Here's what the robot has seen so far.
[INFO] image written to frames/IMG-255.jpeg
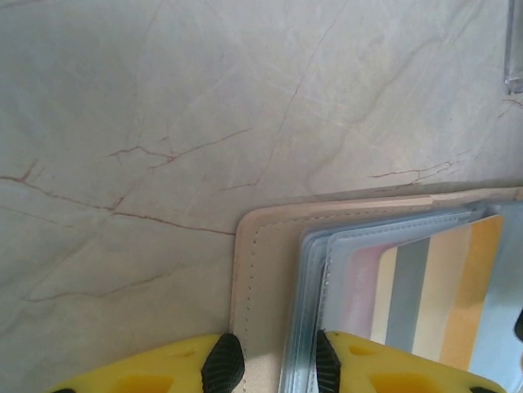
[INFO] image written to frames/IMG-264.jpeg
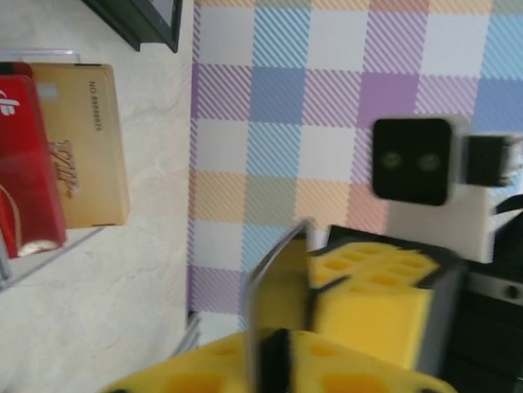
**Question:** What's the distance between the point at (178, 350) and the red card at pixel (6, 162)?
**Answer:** 50.0cm

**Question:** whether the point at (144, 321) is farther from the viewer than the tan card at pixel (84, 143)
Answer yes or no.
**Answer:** yes

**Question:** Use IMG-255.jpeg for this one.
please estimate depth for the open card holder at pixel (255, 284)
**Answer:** 8.7cm

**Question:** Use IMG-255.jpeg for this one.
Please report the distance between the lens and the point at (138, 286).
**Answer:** 7.5cm

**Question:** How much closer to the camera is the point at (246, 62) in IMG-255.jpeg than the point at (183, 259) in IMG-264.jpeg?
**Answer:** 50.9cm

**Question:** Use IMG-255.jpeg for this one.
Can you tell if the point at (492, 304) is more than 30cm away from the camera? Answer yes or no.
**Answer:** no

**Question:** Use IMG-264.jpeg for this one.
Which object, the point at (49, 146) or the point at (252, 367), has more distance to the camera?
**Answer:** the point at (49, 146)

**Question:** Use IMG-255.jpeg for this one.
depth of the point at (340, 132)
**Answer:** 8.7cm

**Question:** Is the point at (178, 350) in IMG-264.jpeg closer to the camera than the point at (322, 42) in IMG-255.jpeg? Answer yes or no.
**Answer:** no

